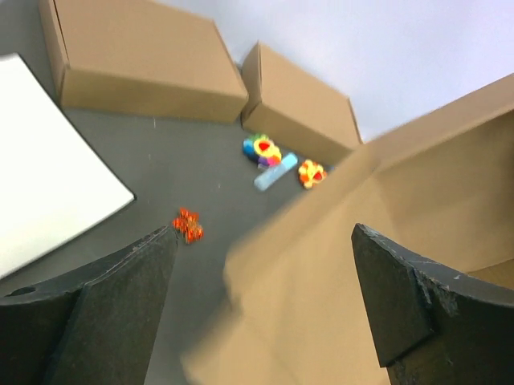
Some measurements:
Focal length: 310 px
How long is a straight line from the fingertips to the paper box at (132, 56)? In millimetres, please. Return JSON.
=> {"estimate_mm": 362}
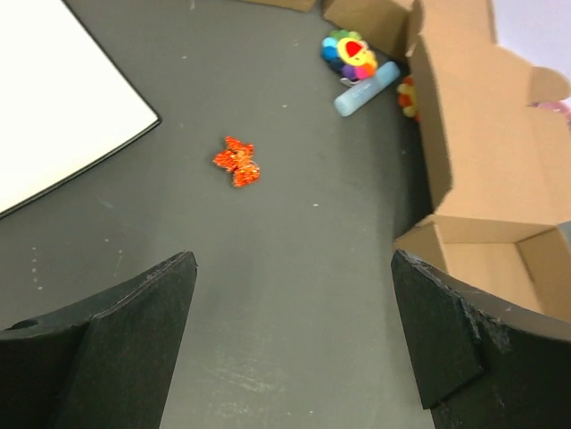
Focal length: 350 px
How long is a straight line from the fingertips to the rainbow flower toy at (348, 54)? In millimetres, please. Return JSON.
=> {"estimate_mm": 331}
